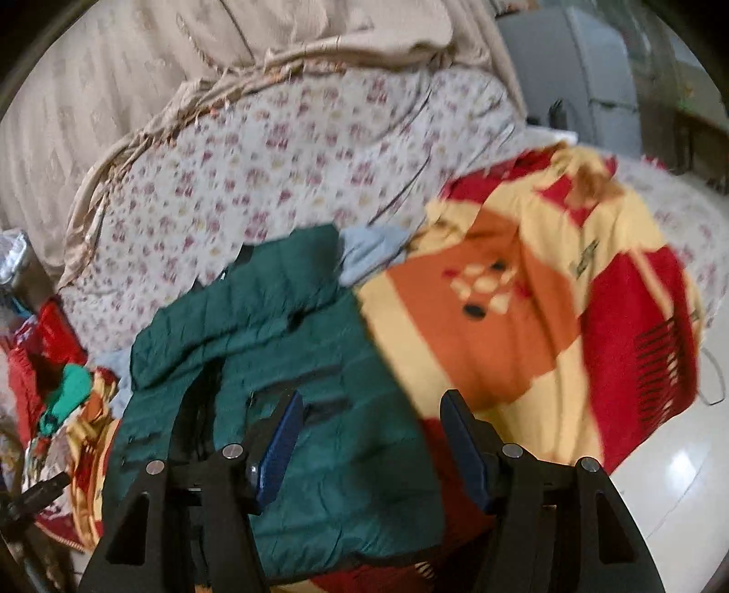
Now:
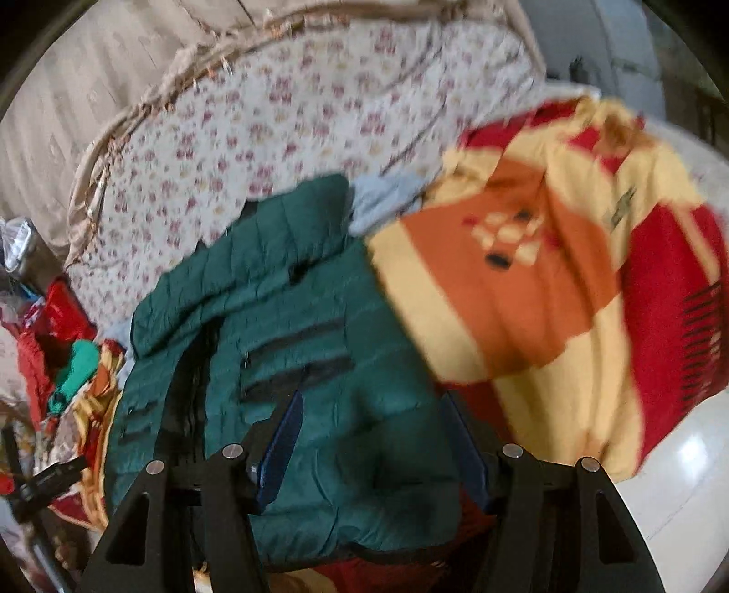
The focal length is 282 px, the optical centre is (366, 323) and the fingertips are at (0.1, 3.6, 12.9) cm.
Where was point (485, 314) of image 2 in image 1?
[462, 359]
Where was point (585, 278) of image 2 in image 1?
[550, 325]
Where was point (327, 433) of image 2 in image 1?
[330, 461]
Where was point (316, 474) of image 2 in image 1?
[322, 495]
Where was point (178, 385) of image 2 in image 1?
[184, 418]
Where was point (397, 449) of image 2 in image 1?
[390, 473]
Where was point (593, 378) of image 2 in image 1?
[555, 412]
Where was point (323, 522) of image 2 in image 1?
[329, 536]
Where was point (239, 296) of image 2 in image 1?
[240, 339]
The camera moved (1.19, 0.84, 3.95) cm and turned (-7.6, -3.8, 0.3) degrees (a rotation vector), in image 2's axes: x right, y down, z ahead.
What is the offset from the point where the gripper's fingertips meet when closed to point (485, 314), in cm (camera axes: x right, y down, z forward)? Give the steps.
Same point in image 1: (462, 359)
Lens distortion: small
Corrected for the turn = (462, 359) rotated by (7.6, 3.8, -0.3) degrees = (483, 321)
Parallax in y = 321 − 314 = 7 px, too small to triangulate
Estimated depth ≈ 22.1 cm
Right of the camera ≈ 10.0 cm
Down from the camera ≈ -0.8 cm
From the fingertips = (right, down, depth) − fingertips = (10.0, -0.8, 22.1) − (0.1, 3.6, 12.9) = (9.9, -4.4, 9.2) cm
Between the fingers? no
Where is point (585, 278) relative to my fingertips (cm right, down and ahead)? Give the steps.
Same point in image 1: (550, 325)
Lens distortion: too large to triangulate
Estimated depth ≈ 19.1 cm
Right of the camera ≈ 19.2 cm
Down from the camera ≈ -3.9 cm
From the fingertips = (right, down, depth) − fingertips = (19.2, -3.9, 19.1) − (0.1, 3.6, 12.9) = (19.1, -7.5, 6.2) cm
Between the fingers? no
